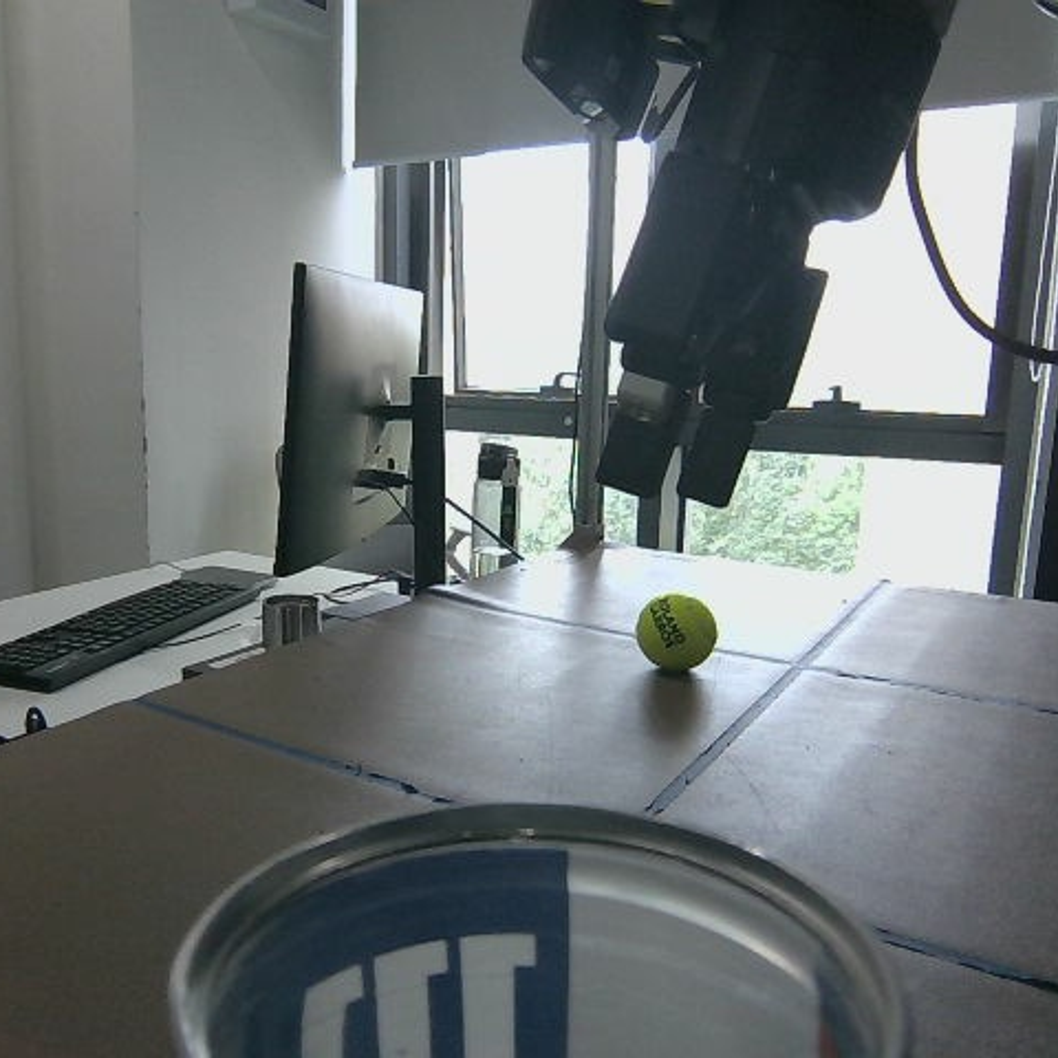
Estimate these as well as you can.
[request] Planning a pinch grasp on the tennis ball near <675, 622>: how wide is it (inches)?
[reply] Roughly 2.6 in.
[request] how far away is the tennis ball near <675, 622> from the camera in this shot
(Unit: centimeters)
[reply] Roughly 86.8 cm.
